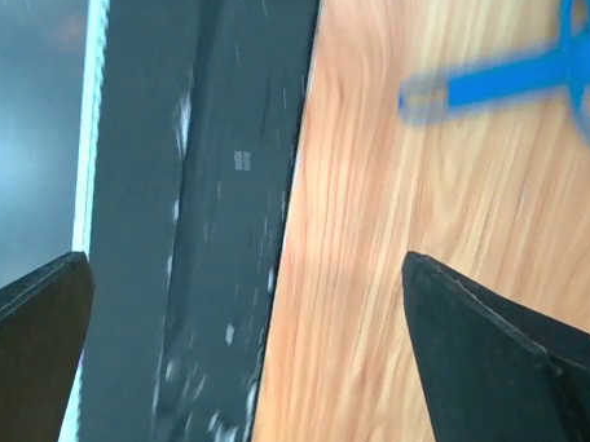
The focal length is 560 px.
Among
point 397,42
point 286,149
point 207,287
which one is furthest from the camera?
point 207,287

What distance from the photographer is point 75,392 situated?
0.360m

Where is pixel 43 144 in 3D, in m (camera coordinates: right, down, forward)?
(-0.154, -0.047, 0.326)

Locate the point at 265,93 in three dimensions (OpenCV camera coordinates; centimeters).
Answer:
(-1.6, -6.9, 30.0)

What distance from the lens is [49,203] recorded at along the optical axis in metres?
0.335

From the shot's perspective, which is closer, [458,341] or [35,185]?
[458,341]

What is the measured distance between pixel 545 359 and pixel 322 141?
0.231 meters

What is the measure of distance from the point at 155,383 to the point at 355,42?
23.8 centimetres

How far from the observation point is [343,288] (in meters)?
0.320

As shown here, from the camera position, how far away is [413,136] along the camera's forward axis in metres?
0.294

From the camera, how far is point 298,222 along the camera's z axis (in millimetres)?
316

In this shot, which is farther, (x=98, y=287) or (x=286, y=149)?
(x=98, y=287)

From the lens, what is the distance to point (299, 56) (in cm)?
29.3

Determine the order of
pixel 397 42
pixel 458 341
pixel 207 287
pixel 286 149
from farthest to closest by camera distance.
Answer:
pixel 207 287 → pixel 286 149 → pixel 397 42 → pixel 458 341

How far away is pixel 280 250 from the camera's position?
0.323 m

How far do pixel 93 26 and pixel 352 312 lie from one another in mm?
220

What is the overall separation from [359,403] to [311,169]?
0.141m

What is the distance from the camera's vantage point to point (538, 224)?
294mm

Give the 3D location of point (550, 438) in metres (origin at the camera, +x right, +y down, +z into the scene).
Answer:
(0.035, 0.030, 0.080)

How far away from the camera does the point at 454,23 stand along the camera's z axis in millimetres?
278

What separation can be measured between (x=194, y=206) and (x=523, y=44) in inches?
7.53

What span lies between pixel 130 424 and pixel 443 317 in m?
0.300

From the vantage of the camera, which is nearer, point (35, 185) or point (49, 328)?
point (49, 328)
